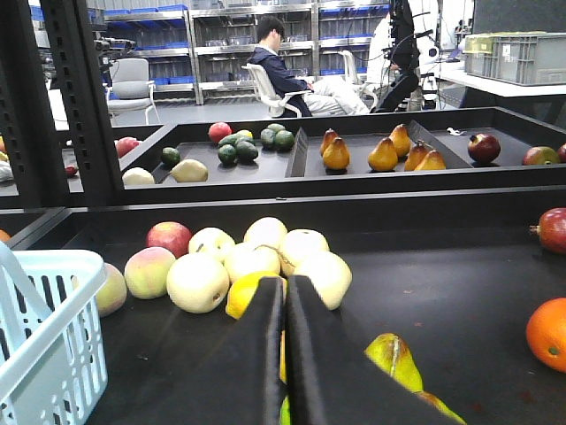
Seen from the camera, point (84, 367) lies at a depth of 0.430 m.
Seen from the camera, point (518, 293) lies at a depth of 0.617 m.
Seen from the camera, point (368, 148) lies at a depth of 1.396 m.
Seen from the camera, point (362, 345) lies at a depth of 0.534 m.
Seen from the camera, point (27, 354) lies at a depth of 0.325 m.
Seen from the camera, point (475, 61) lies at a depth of 2.481 m.
